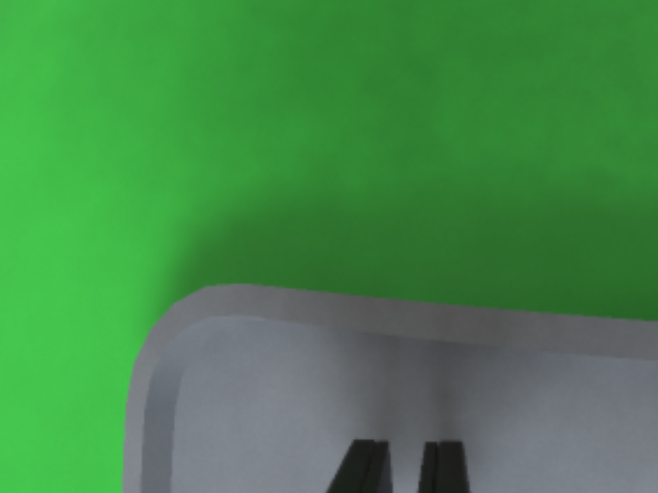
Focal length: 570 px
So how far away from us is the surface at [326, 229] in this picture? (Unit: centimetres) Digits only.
11.6
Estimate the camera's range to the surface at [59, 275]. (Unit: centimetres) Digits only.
15.4
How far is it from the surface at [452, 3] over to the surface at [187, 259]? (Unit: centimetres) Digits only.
8.2
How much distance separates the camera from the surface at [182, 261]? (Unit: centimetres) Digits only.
13.2
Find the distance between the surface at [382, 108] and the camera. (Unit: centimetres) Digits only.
11.6
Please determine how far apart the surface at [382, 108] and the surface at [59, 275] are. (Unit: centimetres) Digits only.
10.3
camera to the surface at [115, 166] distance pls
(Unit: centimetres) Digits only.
15.0
